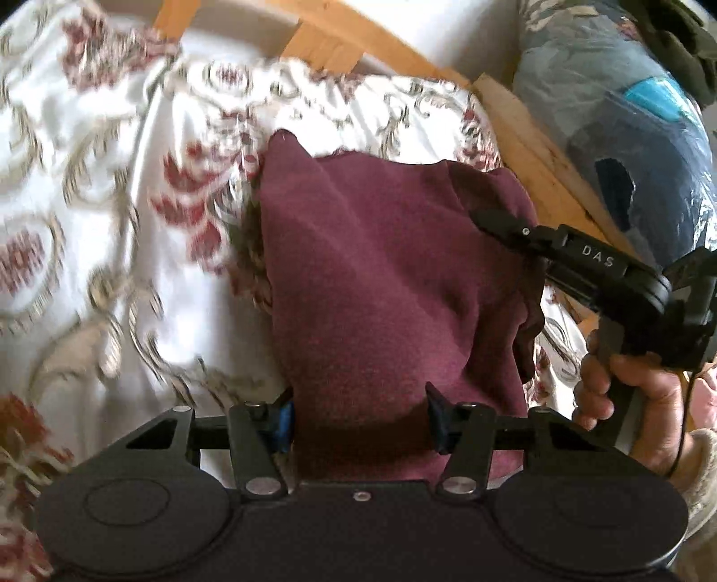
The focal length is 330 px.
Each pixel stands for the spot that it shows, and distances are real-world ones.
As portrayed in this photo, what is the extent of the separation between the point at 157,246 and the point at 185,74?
0.224 m

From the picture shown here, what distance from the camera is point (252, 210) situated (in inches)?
9.43

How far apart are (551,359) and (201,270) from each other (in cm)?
39.6

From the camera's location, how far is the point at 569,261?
178mm

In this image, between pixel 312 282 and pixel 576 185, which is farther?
pixel 576 185

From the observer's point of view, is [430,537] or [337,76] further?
[337,76]

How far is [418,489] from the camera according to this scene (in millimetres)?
61

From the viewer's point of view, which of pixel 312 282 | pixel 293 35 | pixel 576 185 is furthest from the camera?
pixel 576 185

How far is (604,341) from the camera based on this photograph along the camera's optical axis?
0.194 m

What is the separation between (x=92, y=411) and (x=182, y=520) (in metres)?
0.124

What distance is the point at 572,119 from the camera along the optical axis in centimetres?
39.4

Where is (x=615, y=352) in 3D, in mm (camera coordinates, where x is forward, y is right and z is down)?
(185, 178, 31)

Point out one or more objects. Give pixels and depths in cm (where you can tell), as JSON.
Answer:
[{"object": "white satin bedspread", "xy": [112, 224], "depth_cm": 16.0}, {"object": "rail", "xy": [529, 147], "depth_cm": 51.5}, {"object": "maroon garment", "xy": [381, 269]}]

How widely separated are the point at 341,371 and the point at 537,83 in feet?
1.984

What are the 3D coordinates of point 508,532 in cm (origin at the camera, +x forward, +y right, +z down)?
(4.5, 2.5, 3.9)

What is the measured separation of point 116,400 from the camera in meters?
0.130

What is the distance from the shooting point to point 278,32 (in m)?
0.343

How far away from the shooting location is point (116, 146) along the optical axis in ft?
0.589
